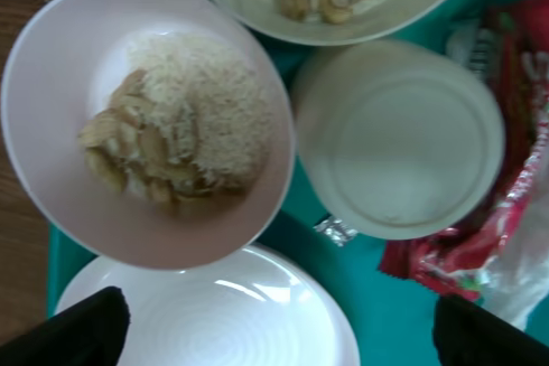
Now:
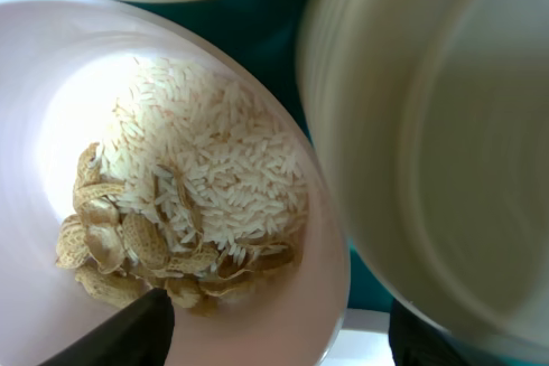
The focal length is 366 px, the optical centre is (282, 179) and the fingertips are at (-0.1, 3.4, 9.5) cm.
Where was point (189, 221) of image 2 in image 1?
[191, 145]
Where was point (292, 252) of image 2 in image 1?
[242, 191]
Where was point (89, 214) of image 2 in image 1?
[123, 114]
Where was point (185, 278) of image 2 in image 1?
[166, 182]
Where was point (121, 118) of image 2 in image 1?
[171, 63]
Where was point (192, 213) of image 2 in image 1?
[195, 140]
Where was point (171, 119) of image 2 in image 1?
[205, 79]
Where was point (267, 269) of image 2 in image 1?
[223, 194]
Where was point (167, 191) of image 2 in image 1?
[185, 121]
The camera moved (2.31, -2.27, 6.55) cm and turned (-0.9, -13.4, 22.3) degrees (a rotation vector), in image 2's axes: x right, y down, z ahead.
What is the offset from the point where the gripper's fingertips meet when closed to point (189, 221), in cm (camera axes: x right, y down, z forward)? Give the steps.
Match in image 1: (191, 145)
Lens distortion: small
Corrected for the turn = (191, 145) rotated by (0.9, 13.4, -22.3) degrees = (269, 160)
Disparity in x = 269 − 189 = 80 px
Pixels from centre = 269 − 282 = -13 px
Depth = (focal length × move right − pixels from centre × move ahead) / disparity = (366 × 2.31 − (-13) × 6.55) / 80 = (845.46 − (-85.15)) / 80 = 930.61 / 80 = 11.6 cm
Right of the camera = (x − centre x) × depth / focal length = (189 − 282) × 11.6 / 366 = -2.9 cm
Down from the camera = (y − centre y) × depth / focal length = (221 − 179) × 11.6 / 366 = 1.3 cm
Offset = (right, down, depth) − fingertips = (-2.9, 1.3, 11.6) − (-0.1, 3.4, 9.5) = (-2.8, -2.1, 2.1) cm
Between the fingers? no
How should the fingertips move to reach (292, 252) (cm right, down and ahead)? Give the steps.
Match in image 1: (242, 191)
Lens distortion: small
Corrected for the turn = (242, 191) rotated by (0.9, 13.4, -22.3) degrees = (332, 183)
Disparity in y = 183 − 252 = -69 px
Pixels from centre = 183 − 179 = 4 px
Depth = (focal length × move down − pixels from centre × move ahead) / disparity = (366 × (-2.27) − 4 × 6.55) / (-69) = (-830.82 − 26.2) / (-69) = -857.02 / (-69) = 12.4 cm
Right of the camera = (x − centre x) × depth / focal length = (292 − 282) × 12.4 / 366 = 0.3 cm
Down from the camera = (y − centre y) × depth / focal length = (252 − 179) × 12.4 / 366 = 2.5 cm
Offset = (right, down, depth) − fingertips = (0.3, 2.5, 12.4) − (-0.1, 3.4, 9.5) = (0.4, -0.9, 2.9) cm
Between the fingers? no
